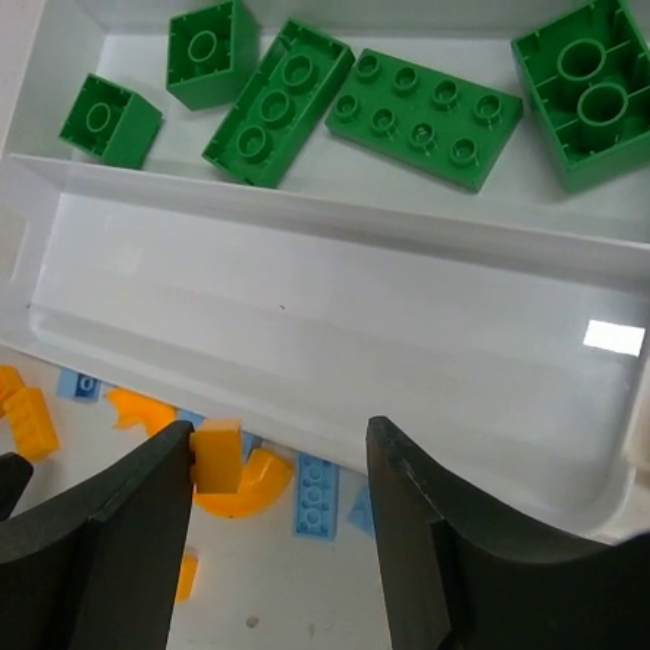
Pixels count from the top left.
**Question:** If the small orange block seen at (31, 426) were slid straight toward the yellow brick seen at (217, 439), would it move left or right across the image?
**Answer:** Right

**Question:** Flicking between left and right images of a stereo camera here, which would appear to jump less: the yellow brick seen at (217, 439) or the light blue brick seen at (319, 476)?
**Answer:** The light blue brick

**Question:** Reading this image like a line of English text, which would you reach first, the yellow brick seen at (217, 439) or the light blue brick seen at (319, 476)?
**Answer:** The yellow brick

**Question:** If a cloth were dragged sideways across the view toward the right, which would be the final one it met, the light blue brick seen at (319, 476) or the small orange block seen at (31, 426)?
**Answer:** The light blue brick

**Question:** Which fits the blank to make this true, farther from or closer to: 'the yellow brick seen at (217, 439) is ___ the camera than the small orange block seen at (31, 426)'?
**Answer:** Closer to

